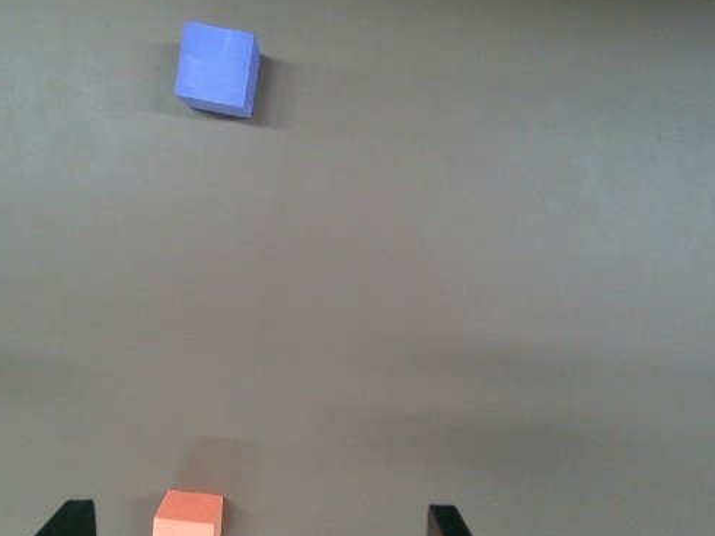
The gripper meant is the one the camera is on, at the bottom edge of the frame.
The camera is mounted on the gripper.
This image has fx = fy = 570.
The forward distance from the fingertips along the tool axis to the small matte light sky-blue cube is 0.335 m.
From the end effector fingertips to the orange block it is 0.431 m.
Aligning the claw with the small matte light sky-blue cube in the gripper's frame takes 0.055 m to the left and 0.232 m up.
